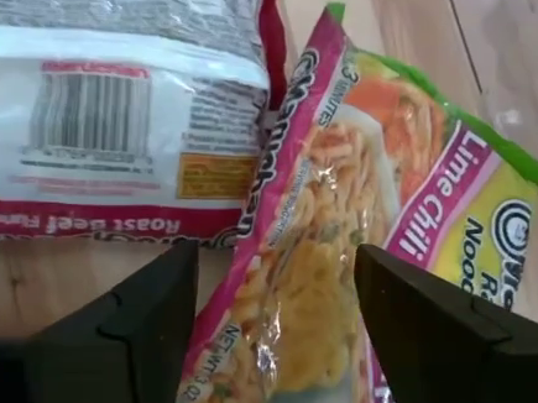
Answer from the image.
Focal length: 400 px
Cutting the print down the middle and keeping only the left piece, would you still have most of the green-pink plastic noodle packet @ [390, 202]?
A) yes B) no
B) no
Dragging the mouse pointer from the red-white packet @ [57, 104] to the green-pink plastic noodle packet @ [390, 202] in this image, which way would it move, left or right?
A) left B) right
B) right
